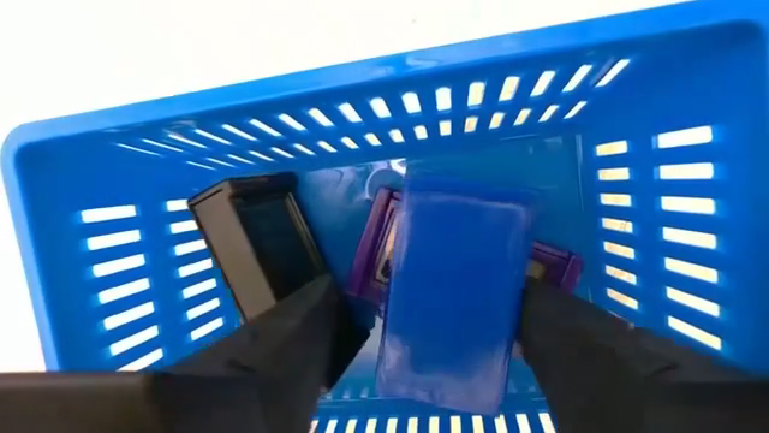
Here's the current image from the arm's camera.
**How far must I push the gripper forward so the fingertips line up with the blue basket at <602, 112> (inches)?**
0.6 inches

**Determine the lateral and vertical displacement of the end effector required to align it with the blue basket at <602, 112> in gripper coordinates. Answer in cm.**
right 4.9 centimeters, up 4.7 centimeters

